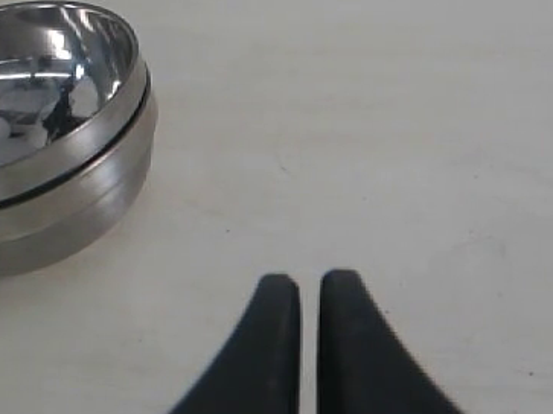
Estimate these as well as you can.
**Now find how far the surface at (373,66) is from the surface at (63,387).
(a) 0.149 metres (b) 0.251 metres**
(b) 0.251 metres

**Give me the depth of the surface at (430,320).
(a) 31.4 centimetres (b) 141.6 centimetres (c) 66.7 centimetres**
(a) 31.4 centimetres

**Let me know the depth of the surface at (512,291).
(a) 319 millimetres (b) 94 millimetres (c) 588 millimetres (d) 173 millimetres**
(a) 319 millimetres

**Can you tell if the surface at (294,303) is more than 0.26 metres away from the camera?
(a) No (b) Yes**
(a) No

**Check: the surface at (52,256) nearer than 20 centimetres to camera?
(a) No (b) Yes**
(a) No

